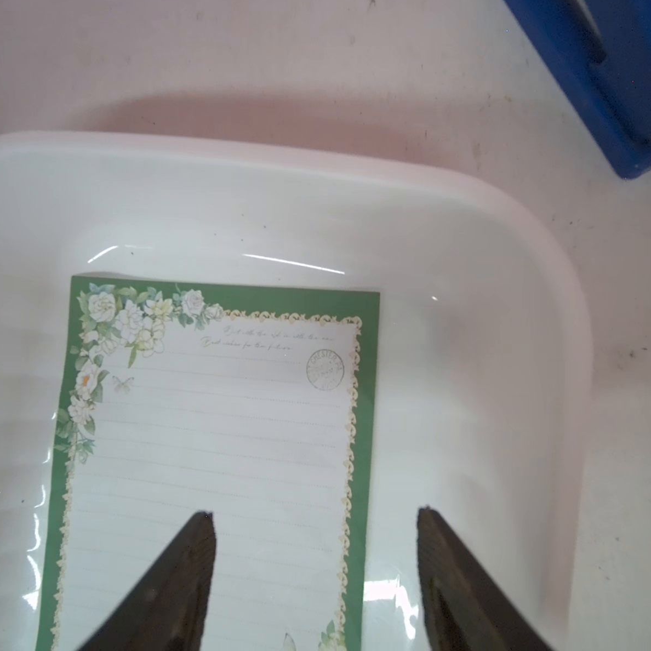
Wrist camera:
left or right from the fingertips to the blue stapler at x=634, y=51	right
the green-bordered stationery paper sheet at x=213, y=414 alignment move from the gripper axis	left: 5.7 cm, down: 4.1 cm
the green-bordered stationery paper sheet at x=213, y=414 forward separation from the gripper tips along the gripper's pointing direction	9.3 cm
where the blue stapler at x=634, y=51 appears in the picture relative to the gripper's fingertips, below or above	above
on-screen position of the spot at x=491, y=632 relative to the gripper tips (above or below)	below
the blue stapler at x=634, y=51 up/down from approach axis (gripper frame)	up: 11.3 cm
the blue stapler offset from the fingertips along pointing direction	11.8 cm
